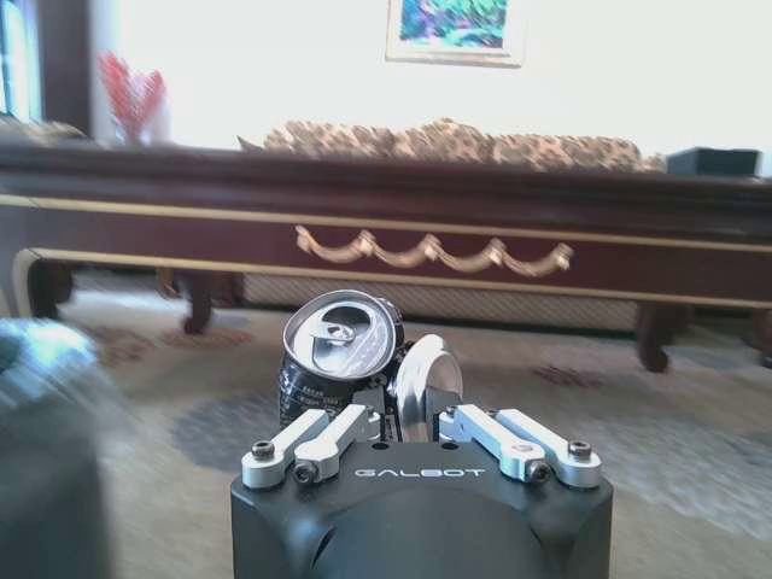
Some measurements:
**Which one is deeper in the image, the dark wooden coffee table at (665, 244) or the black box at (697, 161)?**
The black box.

